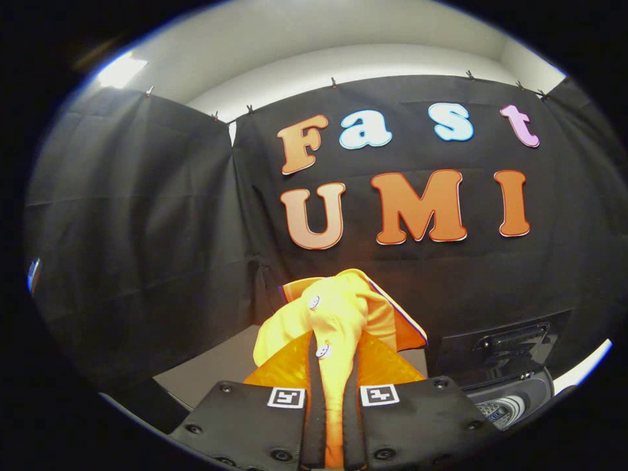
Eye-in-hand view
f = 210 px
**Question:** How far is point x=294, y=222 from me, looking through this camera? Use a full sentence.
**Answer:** The depth of point x=294, y=222 is 987 mm.

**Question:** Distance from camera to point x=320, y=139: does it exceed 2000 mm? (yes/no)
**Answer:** no

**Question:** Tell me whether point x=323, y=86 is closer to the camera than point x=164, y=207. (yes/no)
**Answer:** no

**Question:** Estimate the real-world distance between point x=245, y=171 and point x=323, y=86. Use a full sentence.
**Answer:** Measured in 3D, the distance from point x=245, y=171 to point x=323, y=86 is 732 mm.

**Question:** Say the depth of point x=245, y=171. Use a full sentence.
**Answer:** By my estimate, point x=245, y=171 is 1074 mm from the camera.

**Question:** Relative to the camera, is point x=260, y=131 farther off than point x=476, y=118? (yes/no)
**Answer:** yes

